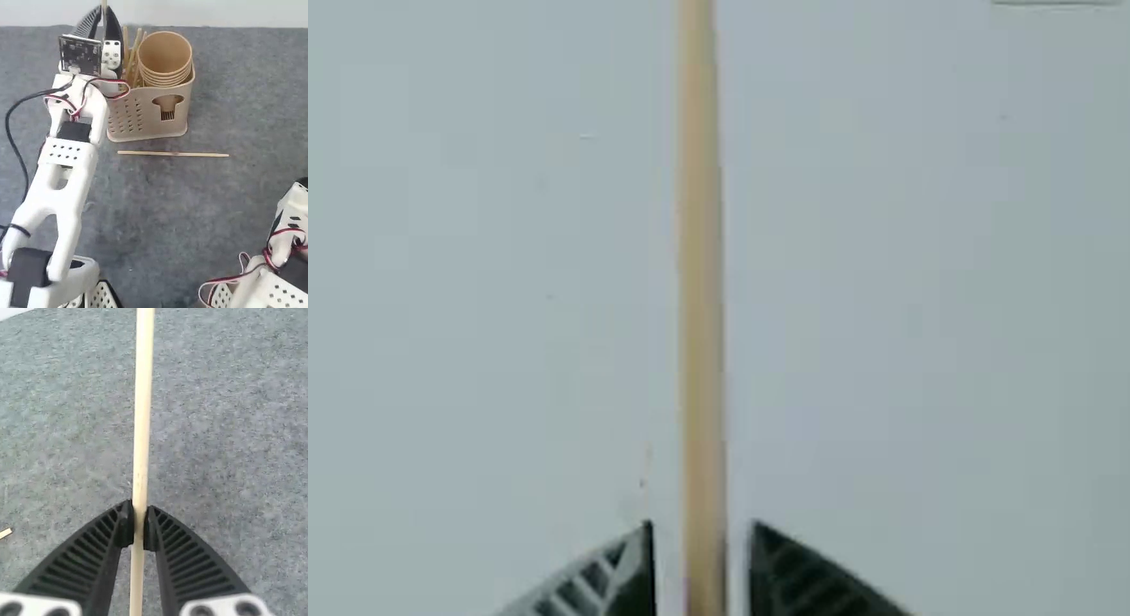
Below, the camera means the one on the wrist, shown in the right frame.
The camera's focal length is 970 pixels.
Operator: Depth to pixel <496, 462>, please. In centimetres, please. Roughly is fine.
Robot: 33 centimetres.
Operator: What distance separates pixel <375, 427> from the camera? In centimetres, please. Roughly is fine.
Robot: 32 centimetres.
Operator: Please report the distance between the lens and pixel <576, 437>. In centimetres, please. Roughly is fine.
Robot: 34 centimetres.
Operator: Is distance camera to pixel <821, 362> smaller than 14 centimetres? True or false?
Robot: False.
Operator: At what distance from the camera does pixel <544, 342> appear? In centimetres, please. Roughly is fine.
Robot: 33 centimetres.
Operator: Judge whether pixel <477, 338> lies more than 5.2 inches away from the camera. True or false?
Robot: True.
